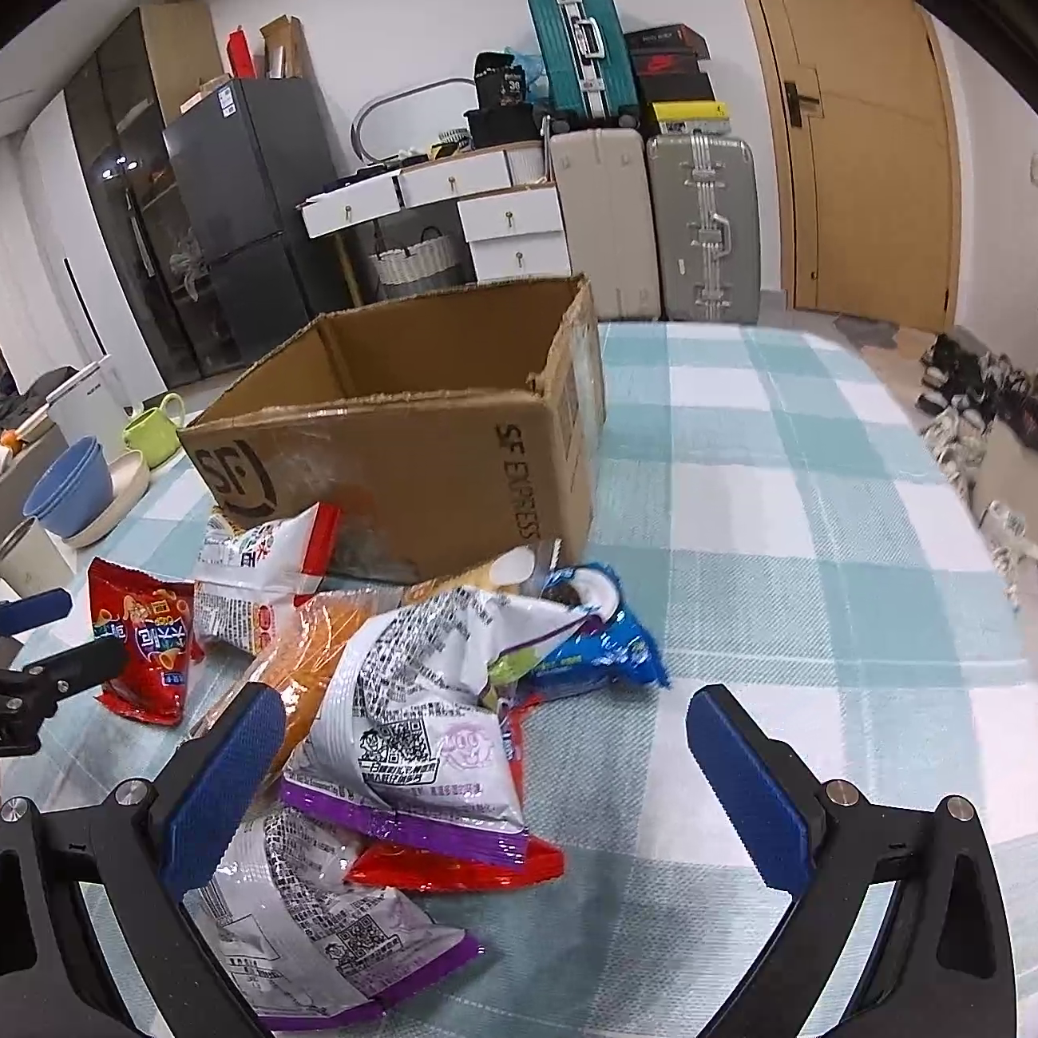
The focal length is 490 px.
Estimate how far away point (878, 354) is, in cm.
132.9
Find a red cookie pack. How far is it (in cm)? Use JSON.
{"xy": [145, 611], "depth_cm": 22.6}
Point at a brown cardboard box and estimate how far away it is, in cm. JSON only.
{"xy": [447, 419], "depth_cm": 17.2}
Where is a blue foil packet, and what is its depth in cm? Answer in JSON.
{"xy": [612, 650], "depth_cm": 17.9}
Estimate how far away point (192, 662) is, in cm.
25.2
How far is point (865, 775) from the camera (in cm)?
13.4
